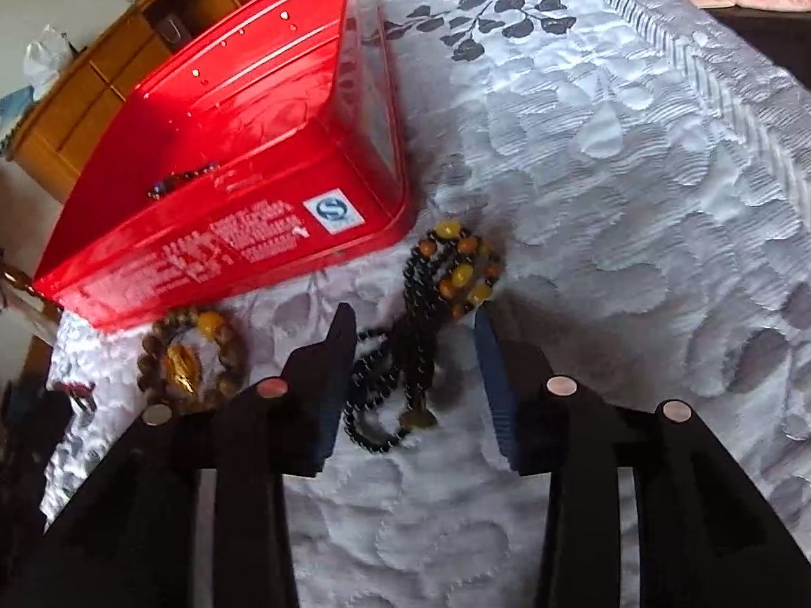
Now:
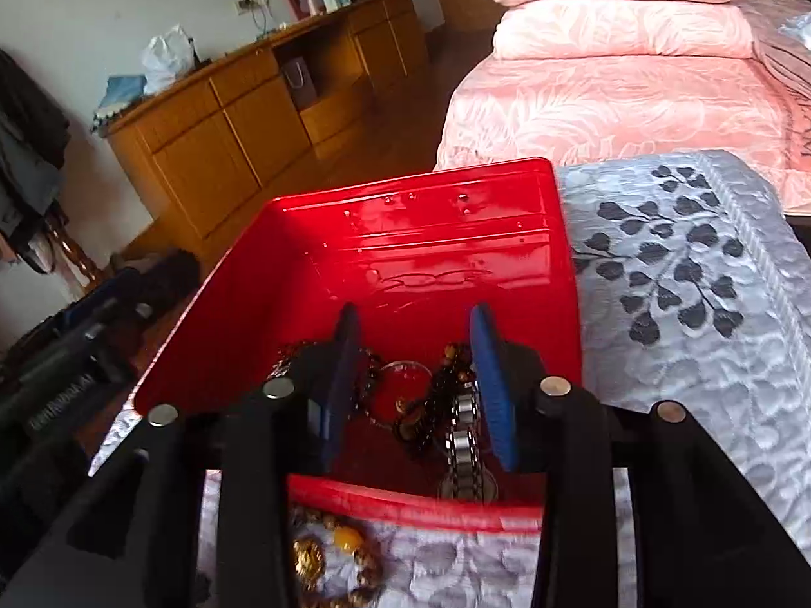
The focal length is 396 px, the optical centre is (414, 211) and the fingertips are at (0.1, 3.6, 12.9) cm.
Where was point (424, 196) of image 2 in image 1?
[252, 27]
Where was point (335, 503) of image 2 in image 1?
[201, 296]
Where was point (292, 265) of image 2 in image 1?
[164, 142]
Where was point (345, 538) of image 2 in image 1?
[205, 322]
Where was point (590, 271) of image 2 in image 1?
[411, 31]
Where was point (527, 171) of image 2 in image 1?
out of view
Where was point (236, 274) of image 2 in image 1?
[109, 157]
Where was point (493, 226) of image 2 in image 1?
[322, 32]
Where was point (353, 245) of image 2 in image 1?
[211, 101]
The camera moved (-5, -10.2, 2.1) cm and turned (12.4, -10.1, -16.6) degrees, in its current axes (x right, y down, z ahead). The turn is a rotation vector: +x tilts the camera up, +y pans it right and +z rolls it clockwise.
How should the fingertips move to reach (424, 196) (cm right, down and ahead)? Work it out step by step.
In image 1: (252, 27)
Lens distortion: too large to triangulate
Depth by eye ≈ 31.0 cm
Right of the camera = (x - centre x) * depth / focal length = (424 - 414) * 31.0 / 396 = 0.8 cm
Down from the camera = (y - centre y) * depth / focal length = (196 - 211) * 31.0 / 396 = -1.2 cm
Offset = (right, down, depth) - fingertips = (0.8, -1.2, 31.0) - (0.1, 3.6, 12.9) = (0.7, -4.8, 18.1) cm
If I closed now, would that point be between the fingertips? no
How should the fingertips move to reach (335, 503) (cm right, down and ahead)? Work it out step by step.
In image 1: (201, 296)
Lens distortion: too large to triangulate
Depth by eye ≈ 15.0 cm
Right of the camera ≈ -3.8 cm
Down from the camera ≈ 14.1 cm
Offset = (right, down, depth) - fingertips = (-3.8, 14.1, 15.0) - (0.1, 3.6, 12.9) = (-3.9, 10.5, 2.1) cm
If I closed now, would that point be between the fingertips? no
